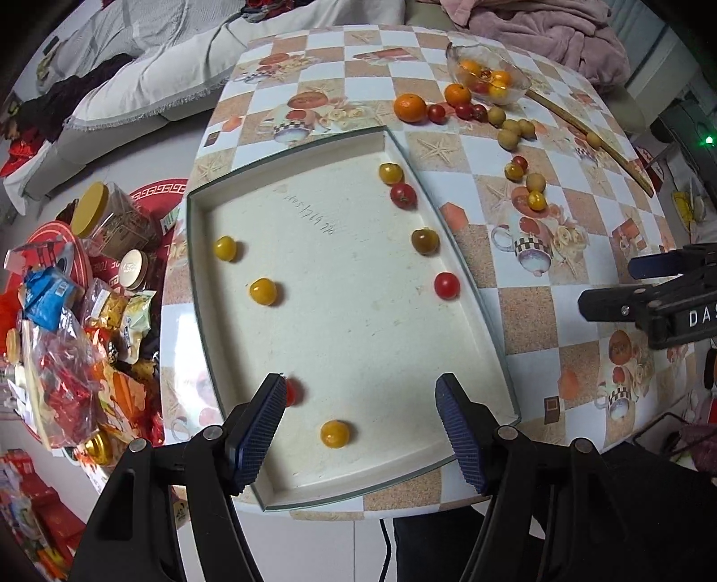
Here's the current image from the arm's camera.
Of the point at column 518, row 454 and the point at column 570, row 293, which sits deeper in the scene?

the point at column 570, row 293

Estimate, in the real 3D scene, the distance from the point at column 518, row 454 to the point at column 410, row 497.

17.5 cm

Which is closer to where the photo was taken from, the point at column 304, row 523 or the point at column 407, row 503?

the point at column 407, row 503

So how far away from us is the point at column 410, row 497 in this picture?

19.0 cm

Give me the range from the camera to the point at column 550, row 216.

24.7 cm

